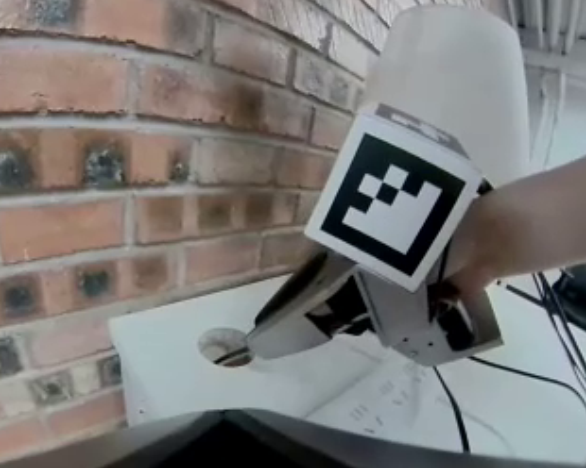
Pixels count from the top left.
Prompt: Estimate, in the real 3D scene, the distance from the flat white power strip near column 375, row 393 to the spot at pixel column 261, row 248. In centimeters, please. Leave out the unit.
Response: 23.9

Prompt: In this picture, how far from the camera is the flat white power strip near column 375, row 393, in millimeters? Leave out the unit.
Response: 203

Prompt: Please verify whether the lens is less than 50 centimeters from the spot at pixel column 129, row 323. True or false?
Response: True.

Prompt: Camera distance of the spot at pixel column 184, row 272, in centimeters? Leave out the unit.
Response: 30.1

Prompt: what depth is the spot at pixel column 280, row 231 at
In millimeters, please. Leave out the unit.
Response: 410

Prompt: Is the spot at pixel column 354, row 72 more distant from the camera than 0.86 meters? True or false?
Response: False.

